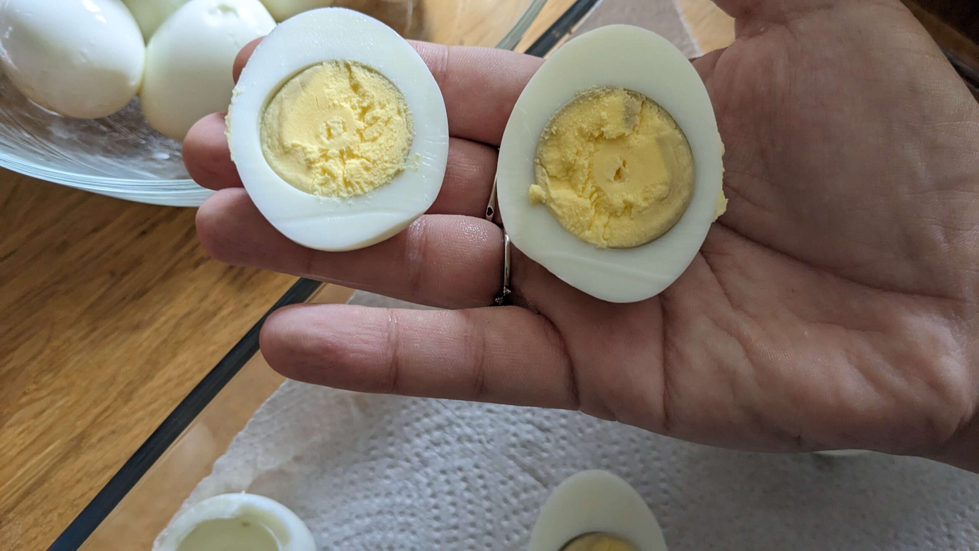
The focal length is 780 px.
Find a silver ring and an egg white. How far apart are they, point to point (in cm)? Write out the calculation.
Silver ring: at (505, 248), depth ≈ 15.0 cm
Egg white: at (559, 88), depth ≈ 13.9 cm
Difference in the image plane ≈ 2.9 cm
Depth difference = 15.0 − 13.9 = 1.1 cm
Straight-line distance = √(difference in the image plane² + depth difference²) = √(2.9² + 1.1²) = 3.1 cm
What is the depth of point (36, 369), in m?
0.166
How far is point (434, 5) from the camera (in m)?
0.189
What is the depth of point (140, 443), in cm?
16.7
